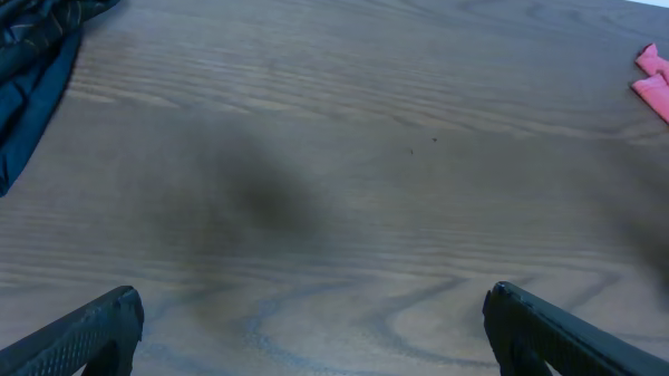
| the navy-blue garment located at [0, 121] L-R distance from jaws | 26.1 centimetres to the left. |
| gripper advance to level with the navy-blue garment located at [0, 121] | 21.7 centimetres. |
